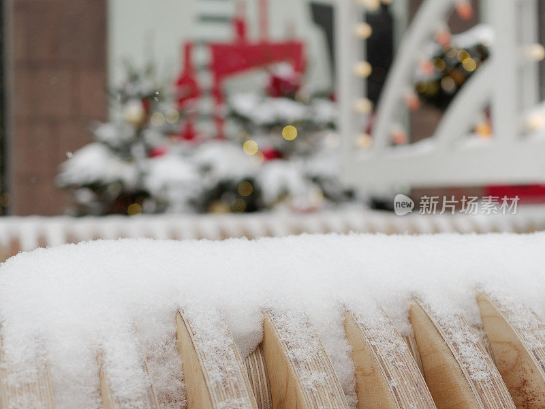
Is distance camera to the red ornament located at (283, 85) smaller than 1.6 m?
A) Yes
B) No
B

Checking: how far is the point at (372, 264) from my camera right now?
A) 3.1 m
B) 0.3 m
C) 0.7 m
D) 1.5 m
D

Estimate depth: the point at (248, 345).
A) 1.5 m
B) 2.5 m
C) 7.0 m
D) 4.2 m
A

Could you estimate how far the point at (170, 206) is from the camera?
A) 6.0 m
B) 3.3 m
B

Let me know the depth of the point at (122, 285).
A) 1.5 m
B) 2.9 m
A

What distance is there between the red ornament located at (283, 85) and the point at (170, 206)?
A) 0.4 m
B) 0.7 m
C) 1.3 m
B

